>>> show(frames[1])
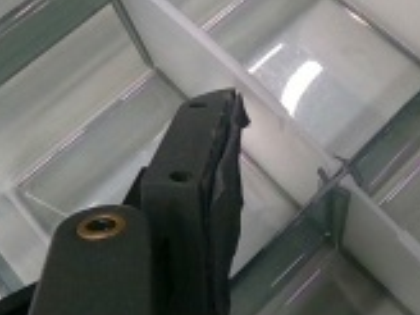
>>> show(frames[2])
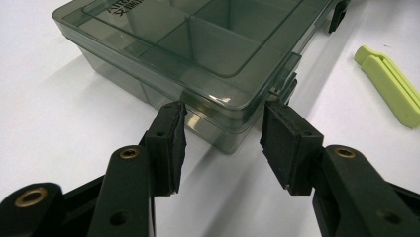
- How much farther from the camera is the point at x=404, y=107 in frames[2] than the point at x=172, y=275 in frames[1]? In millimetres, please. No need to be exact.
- 65mm
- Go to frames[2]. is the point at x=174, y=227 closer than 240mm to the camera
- Yes
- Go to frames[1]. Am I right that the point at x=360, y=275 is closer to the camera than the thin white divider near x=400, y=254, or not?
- No
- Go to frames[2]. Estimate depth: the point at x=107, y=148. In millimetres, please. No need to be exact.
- 129mm
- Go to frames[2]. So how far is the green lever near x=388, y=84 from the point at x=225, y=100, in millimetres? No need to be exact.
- 126mm
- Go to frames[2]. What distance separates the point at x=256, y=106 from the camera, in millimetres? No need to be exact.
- 90mm
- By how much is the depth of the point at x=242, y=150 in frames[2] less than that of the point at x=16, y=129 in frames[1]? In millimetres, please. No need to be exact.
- 21mm
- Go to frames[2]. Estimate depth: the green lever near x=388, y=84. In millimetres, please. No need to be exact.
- 140mm
